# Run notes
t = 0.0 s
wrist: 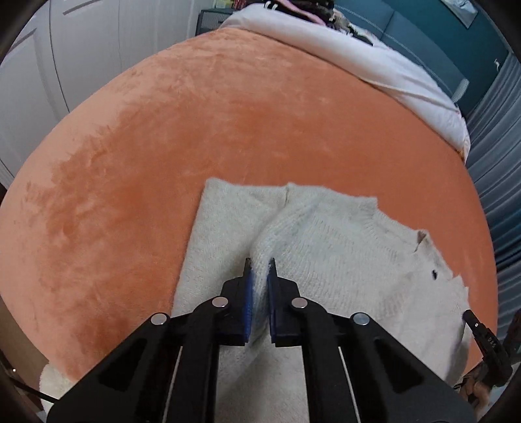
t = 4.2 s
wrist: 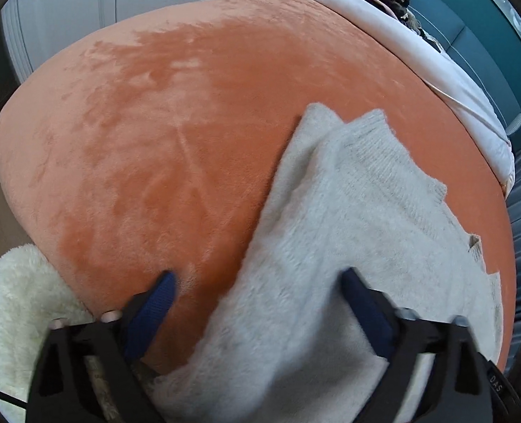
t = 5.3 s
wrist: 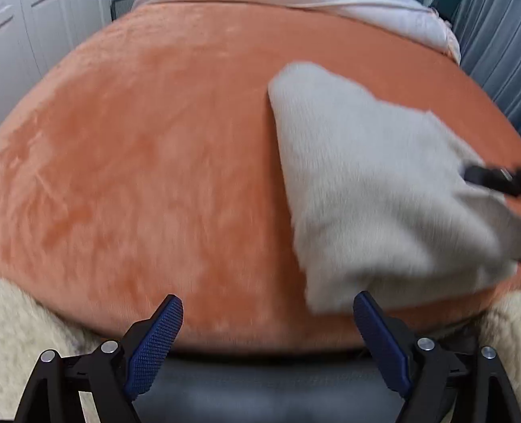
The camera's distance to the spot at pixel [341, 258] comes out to 12.7 centimetres.
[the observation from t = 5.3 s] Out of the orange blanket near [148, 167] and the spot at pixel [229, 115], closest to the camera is the orange blanket near [148, 167].
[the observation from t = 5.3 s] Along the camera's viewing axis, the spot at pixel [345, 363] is 15.4 centimetres out.
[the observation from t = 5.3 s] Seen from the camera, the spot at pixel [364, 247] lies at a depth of 12.6 centimetres.
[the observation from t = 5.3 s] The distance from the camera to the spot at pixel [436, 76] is 56.0 centimetres.
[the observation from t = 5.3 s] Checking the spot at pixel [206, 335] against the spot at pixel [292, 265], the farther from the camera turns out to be the spot at pixel [292, 265].
